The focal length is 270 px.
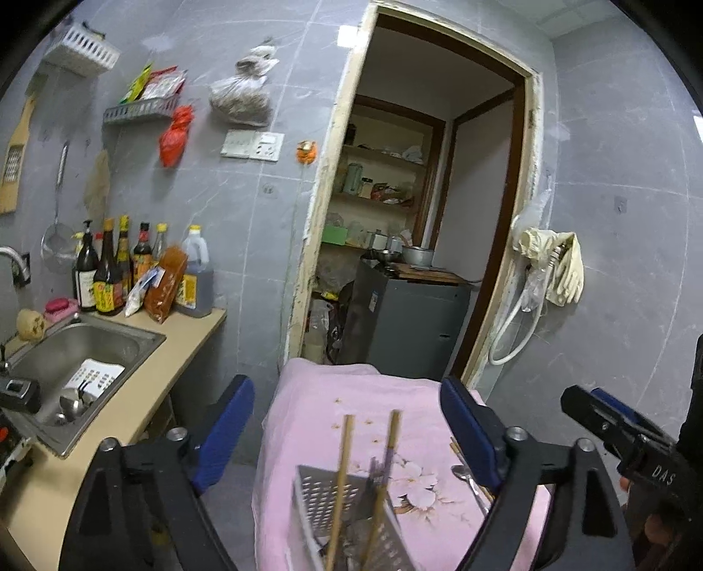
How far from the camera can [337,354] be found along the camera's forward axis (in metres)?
1.856

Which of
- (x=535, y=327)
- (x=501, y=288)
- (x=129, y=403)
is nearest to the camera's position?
(x=129, y=403)

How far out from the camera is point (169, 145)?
0.527 meters

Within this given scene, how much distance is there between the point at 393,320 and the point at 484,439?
1200mm

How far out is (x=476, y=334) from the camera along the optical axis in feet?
3.282

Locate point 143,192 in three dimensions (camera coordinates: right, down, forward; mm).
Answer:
(-646, -363, 618)

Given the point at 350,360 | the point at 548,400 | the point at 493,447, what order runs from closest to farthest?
the point at 493,447
the point at 548,400
the point at 350,360

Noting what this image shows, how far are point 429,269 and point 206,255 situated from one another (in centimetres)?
110.2

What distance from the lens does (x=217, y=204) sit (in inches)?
26.73

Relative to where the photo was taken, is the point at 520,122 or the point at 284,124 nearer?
the point at 284,124

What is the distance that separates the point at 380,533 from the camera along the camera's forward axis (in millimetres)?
166

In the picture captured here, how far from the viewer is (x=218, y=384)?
2.821 ft

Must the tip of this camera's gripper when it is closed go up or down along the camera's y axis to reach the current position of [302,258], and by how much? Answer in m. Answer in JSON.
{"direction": "up", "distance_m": 0.177}

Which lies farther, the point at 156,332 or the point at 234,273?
the point at 234,273

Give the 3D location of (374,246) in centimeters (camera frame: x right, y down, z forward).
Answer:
(20.2, -45.2, 198.7)

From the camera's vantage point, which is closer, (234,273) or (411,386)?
(411,386)

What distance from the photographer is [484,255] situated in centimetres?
126.9

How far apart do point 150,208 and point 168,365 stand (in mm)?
524

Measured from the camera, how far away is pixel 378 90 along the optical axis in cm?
158.5

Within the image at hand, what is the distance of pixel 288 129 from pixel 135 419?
0.775 m

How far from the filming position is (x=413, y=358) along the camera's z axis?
4.432 feet

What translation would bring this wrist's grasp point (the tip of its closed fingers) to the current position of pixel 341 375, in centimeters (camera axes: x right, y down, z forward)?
(-1.3, 11.5, 44.4)

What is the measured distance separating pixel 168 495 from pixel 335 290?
81.37 inches

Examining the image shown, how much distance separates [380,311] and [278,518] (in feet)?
3.414

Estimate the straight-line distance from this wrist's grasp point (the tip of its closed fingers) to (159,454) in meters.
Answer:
0.093

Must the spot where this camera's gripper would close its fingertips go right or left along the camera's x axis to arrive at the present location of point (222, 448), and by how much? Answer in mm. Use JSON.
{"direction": "left", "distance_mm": 45}

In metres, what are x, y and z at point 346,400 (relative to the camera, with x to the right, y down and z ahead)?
(-0.003, 0.182, 0.504)
